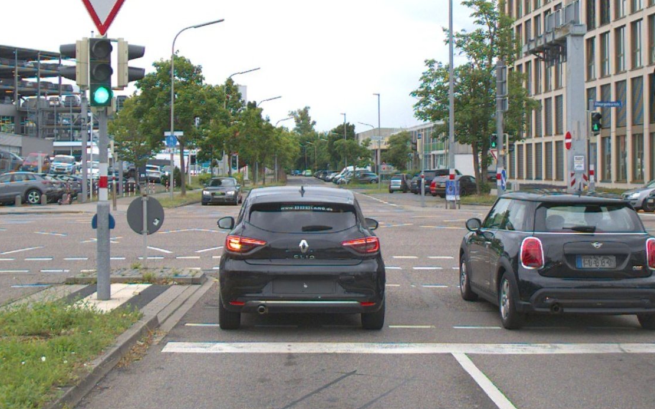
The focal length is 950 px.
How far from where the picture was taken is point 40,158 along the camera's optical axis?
257 ft

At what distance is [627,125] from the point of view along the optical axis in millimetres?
63180

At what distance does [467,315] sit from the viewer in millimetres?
11066

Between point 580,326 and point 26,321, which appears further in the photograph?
point 580,326

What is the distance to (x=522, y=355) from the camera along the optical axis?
8.40 metres

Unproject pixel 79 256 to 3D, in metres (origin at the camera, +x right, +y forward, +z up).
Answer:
(-4.88, 18.72, -0.97)

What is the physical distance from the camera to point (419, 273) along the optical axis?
1574cm

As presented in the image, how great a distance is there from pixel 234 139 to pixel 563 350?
235ft

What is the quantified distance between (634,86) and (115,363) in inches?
2345

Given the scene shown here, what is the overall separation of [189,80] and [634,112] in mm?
29288

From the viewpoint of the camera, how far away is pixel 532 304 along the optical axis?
31.1 ft

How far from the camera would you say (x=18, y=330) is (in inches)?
345

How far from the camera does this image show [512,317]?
1000 centimetres

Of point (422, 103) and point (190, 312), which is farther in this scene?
point (422, 103)

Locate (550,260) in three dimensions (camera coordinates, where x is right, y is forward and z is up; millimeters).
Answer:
(2237, 9567, -532)

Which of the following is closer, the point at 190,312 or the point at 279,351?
the point at 279,351

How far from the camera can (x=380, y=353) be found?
845 cm

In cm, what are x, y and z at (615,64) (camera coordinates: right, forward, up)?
(1979, 6539, 920)

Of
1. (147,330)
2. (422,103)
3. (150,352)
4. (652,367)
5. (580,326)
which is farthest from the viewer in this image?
(422,103)

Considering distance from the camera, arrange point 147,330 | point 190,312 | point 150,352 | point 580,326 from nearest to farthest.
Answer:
point 150,352
point 147,330
point 580,326
point 190,312

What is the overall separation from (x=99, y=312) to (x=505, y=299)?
425 centimetres

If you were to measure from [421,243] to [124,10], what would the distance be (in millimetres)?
11186

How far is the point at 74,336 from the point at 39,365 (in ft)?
2.66
